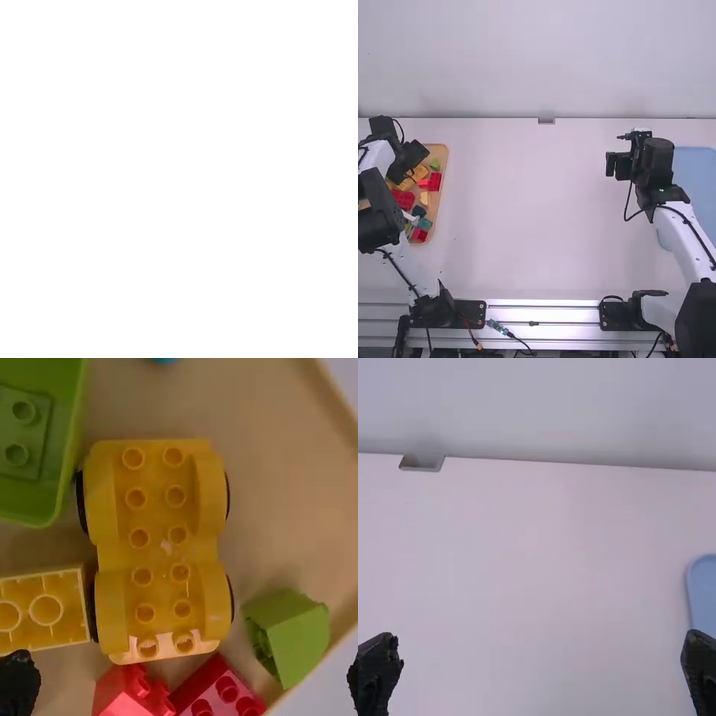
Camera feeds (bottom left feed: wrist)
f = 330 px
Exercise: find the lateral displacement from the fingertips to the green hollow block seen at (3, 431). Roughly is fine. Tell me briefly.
Estimate: 7 cm left.
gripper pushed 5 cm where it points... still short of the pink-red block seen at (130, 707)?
Nope
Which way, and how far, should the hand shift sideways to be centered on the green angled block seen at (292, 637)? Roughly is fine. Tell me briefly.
5 cm right or so.
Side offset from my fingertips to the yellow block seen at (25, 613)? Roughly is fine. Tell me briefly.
7 cm left, more or less.
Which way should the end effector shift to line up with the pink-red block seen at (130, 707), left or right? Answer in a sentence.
Pretty sure it's left.
